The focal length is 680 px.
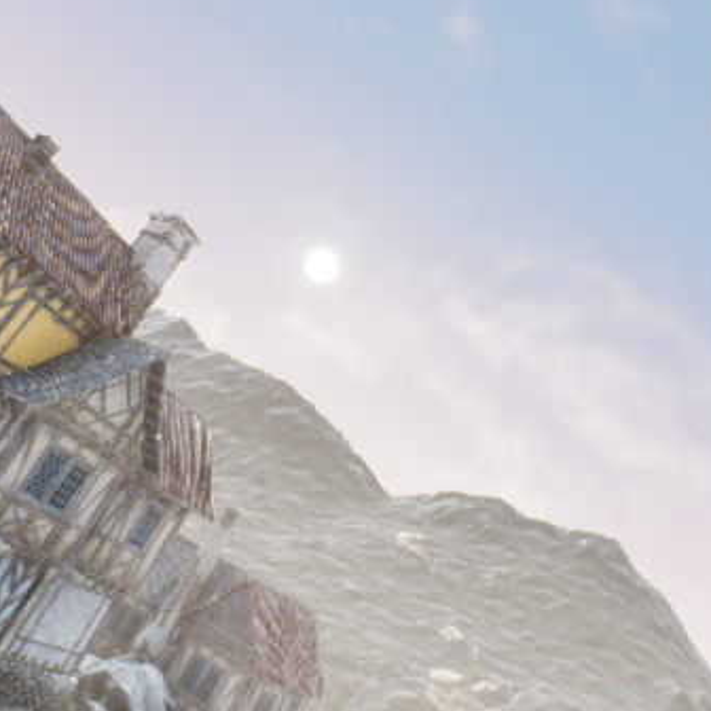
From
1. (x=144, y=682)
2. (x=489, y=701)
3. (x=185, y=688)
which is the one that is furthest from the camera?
(x=489, y=701)

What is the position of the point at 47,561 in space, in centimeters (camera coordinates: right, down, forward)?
(-807, 530, 1856)

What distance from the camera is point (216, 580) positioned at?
3331 cm

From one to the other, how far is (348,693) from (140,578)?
158ft

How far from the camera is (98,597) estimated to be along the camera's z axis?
2279cm

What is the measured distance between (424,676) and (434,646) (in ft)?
29.9

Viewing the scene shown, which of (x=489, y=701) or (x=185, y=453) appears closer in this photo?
(x=185, y=453)

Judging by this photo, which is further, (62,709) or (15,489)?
(62,709)

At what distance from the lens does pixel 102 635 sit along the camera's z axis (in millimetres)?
32266

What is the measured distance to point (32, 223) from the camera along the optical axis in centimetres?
1783

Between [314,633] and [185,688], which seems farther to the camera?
[314,633]

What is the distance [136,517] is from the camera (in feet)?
73.6

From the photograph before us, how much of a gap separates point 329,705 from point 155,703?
39.1m

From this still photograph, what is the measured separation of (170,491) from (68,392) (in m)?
6.71

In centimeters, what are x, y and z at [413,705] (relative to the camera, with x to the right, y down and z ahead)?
(541, 3179, 6593)

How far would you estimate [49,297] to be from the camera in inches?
726

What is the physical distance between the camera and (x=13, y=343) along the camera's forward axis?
18.0 m

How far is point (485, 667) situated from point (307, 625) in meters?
55.8

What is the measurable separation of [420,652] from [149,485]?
6674 cm

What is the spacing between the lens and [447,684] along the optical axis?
246 ft

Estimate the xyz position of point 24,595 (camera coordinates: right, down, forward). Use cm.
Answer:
(-850, 606, 1827)

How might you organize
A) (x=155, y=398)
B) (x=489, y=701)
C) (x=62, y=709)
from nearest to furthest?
(x=155, y=398) < (x=62, y=709) < (x=489, y=701)

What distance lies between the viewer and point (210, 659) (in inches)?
1163
